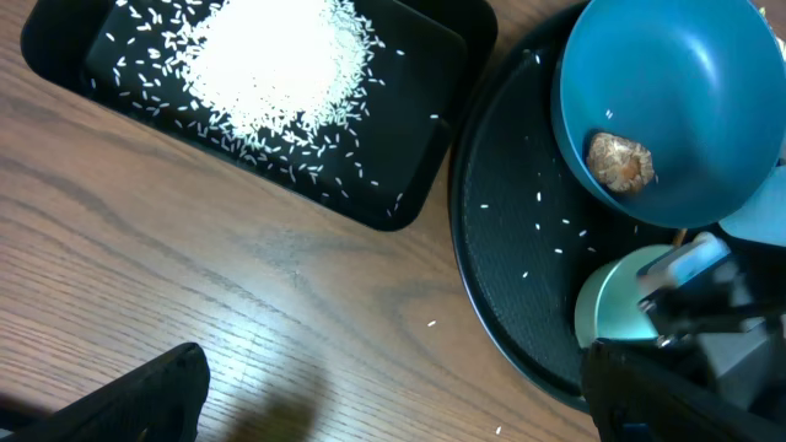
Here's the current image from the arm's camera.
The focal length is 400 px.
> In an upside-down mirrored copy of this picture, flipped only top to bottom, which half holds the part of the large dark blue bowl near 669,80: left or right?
Right
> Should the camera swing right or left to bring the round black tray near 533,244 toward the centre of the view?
Right
